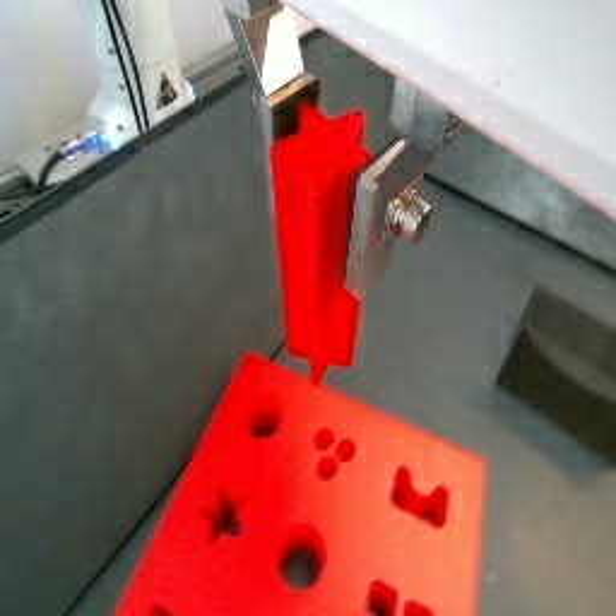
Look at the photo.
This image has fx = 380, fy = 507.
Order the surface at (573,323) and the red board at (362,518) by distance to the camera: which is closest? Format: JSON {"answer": "red board at (362,518)"}
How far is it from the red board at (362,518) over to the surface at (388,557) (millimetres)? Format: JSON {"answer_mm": 28}
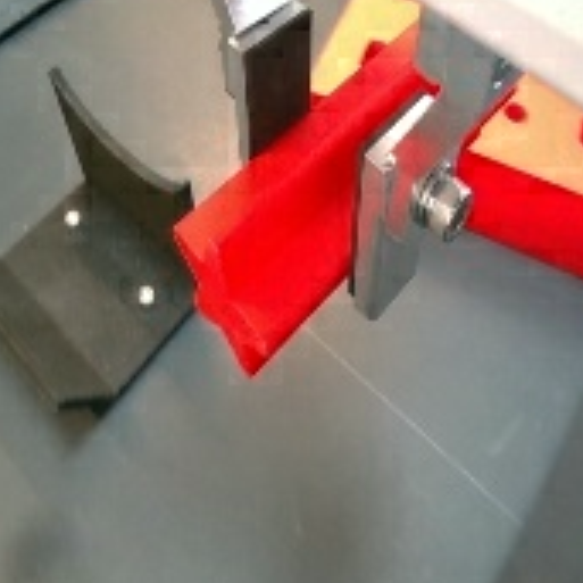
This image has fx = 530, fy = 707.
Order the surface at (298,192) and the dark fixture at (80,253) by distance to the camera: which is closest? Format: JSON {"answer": "surface at (298,192)"}
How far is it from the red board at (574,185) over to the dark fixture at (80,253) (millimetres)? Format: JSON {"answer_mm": 309}
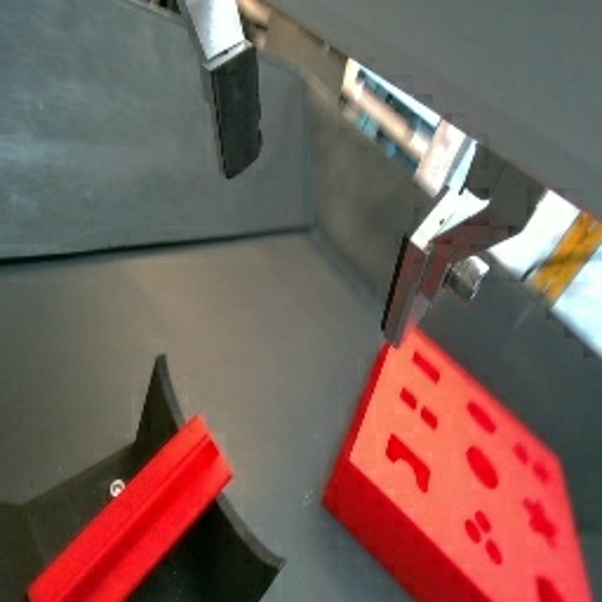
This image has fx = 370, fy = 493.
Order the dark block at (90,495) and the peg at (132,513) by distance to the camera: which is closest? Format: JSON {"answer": "peg"}
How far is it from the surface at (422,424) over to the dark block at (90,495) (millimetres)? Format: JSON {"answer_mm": 287}
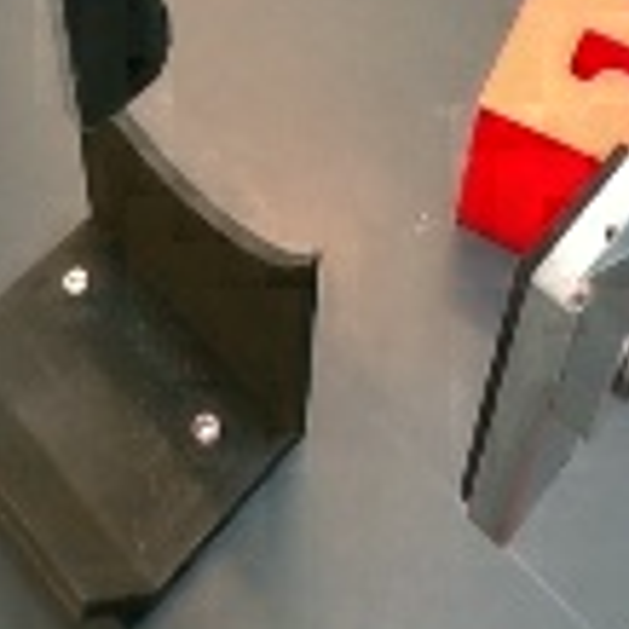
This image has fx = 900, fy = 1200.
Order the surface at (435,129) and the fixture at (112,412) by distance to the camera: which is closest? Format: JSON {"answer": "fixture at (112,412)"}
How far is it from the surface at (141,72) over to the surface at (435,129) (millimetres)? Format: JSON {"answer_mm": 269}
